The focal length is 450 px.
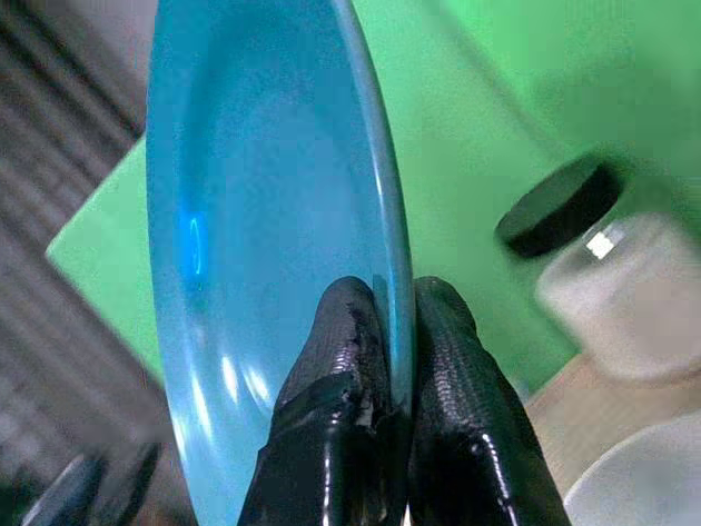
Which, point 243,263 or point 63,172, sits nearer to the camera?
point 243,263

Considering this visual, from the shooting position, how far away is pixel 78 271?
0.489 metres

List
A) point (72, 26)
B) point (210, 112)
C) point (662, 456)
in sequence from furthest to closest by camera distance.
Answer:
1. point (72, 26)
2. point (662, 456)
3. point (210, 112)

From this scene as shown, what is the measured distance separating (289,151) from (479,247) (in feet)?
1.076

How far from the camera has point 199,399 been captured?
0.209m

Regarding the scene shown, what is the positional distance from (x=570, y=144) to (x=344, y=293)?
359 millimetres

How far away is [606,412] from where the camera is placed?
34.9 centimetres

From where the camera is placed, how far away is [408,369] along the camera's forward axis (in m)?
0.067

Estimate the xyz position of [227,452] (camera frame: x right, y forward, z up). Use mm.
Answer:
(-52, 191, -80)

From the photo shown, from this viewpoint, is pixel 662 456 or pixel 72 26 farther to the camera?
pixel 72 26

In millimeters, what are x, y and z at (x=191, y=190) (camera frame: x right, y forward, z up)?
(-73, 207, 33)

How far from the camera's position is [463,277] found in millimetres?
435

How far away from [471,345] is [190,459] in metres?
0.172

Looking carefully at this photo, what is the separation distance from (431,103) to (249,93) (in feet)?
1.017

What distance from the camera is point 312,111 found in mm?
121

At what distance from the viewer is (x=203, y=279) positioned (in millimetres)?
216

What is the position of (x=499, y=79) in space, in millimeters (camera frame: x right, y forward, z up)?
(130, 391, 160)

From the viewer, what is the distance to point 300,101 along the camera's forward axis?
0.405 ft

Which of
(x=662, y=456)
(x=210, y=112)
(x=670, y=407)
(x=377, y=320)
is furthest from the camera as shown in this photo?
(x=670, y=407)

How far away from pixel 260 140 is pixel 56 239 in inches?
17.60

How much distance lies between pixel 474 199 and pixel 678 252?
0.169m

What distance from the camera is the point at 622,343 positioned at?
32.7cm

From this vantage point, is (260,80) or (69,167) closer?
(260,80)
